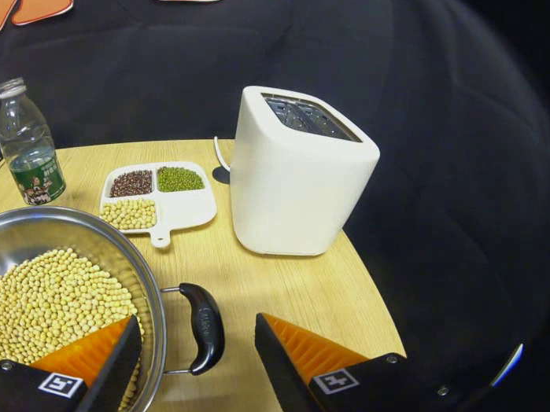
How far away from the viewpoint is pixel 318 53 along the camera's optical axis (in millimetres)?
505

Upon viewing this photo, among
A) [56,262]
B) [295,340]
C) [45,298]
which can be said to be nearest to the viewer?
[295,340]

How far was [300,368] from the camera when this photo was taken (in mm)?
88

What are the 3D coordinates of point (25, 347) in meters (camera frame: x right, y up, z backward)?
(-0.191, -0.141, -0.097)

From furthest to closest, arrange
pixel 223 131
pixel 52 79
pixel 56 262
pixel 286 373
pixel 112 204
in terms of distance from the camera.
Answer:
pixel 223 131, pixel 52 79, pixel 112 204, pixel 56 262, pixel 286 373

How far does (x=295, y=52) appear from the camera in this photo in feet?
1.61

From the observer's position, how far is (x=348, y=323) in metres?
0.23

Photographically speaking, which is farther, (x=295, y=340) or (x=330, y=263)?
(x=330, y=263)

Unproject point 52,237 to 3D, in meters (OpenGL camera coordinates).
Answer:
(-0.218, -0.037, -0.177)

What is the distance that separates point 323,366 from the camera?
8.8 cm

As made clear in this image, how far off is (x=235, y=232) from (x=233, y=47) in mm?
450

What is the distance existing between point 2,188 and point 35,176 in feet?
0.79

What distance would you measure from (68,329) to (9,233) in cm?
13.6

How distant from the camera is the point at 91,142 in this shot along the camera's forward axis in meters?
0.45

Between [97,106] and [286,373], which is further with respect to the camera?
[97,106]

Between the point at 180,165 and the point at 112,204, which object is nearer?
the point at 112,204

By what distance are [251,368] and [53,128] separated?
63.1 cm

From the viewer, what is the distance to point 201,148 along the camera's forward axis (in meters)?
0.48

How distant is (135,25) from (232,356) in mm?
614

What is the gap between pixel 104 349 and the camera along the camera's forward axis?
0.08m

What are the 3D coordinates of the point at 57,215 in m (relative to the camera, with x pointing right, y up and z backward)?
(-0.201, -0.010, -0.172)

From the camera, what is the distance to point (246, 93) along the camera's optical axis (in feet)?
0.95

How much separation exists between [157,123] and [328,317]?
53.2cm
